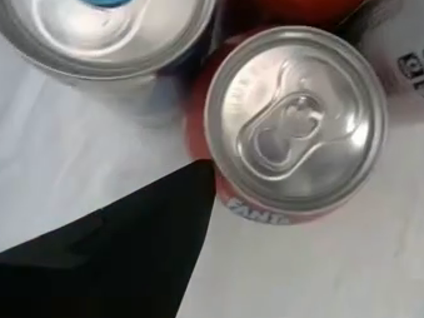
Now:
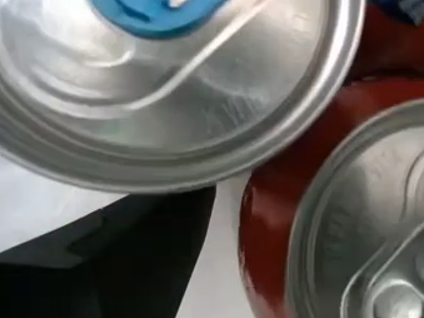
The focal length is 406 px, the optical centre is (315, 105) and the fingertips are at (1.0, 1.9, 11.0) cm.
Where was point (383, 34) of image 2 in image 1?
out of view
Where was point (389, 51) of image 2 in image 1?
[248, 8]
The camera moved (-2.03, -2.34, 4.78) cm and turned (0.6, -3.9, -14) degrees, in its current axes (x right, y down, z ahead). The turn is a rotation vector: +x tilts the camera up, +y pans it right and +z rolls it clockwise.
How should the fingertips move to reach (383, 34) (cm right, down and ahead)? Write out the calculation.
In image 1: out of view, so can't triangulate
Depth: about 9.2 cm
Right of the camera = (x - centre x) * depth / focal length = (383 - 315) * 9.2 / 406 = 1.5 cm
Down from the camera = (y - centre y) * depth / focal length = (34 - 105) * 9.2 / 406 = -1.6 cm
Offset = (right, down, depth) - fingertips = (1.5, -1.6, 9.2) - (1.0, 1.9, 11.0) = (0.5, -3.5, -1.8) cm
Would closing now pinch that exact spot? no
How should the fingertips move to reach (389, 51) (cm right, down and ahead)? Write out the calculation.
In image 1: (248, 8)
Lens distortion: small
With the camera's turn undone = (248, 8) rotated by (-0.6, 3.9, 14) degrees = (301, 3)
Parallax in x = 301 - 389 = -88 px
Pixels from centre = 301 - 315 = -14 px
Depth = (focal length * move right - pixels from centre * move ahead) / parallax = (406 * (-2.03) - (-14) * 4.78) / (-88) = (-824.18 - (-66.92)) / (-88) = -757.26 / (-88) = 8.6 cm
Right of the camera = (x - centre x) * depth / focal length = (389 - 315) * 8.6 / 406 = 1.6 cm
Down from the camera = (y - centre y) * depth / focal length = (51 - 105) * 8.6 / 406 = -1.1 cm
Offset = (right, down, depth) - fingertips = (1.6, -1.1, 8.6) - (1.0, 1.9, 11.0) = (0.6, -3.0, -2.4) cm
Would closing now pinch that exact spot? no
